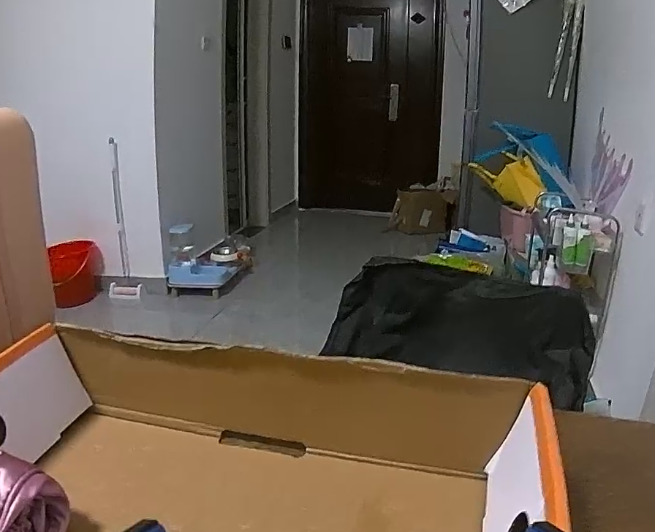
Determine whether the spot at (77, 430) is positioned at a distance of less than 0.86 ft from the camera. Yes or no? No.
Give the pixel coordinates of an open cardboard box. (273, 506)
